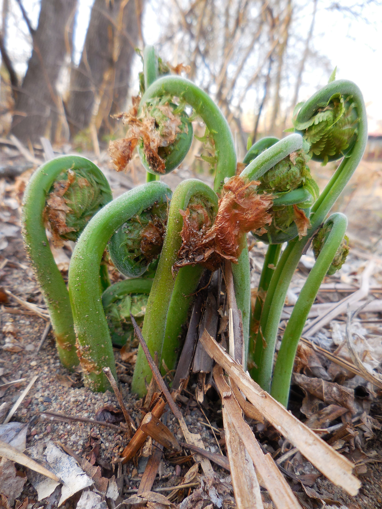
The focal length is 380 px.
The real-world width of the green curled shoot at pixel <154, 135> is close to 0.03 m.
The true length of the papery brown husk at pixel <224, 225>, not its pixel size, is 0.04 m.
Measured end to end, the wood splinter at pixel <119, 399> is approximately 0.03 m.
